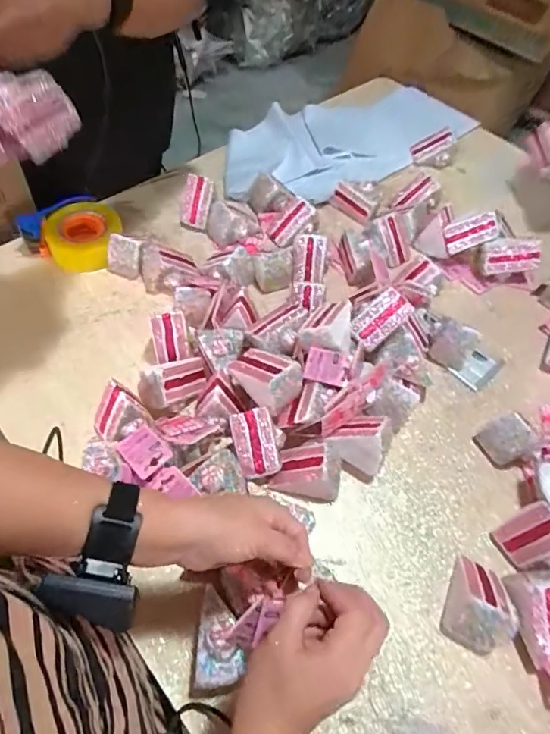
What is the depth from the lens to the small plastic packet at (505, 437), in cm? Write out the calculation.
Edges: (485, 457), (528, 422)
Physical span parallel to the image plane ≈ 7.3 cm
Span in pixels = √((528 − 485)² + (457 − 422)²) = 55 px
Focal length ≈ 470 px
Distance = focal length × physical span ÷ span in pixels = 470 × 7.3 ÷ 55 = 62.4 cm
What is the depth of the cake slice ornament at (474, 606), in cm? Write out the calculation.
Edges: (477, 562), (477, 654)
Physical span parallel to the image plane ≈ 10.1 cm
Span in pixels = 654 − 562 = 92 px
Distance = focal length × physical span ÷ span in pixels = 470 × 10.1 ÷ 92 = 51.6 cm
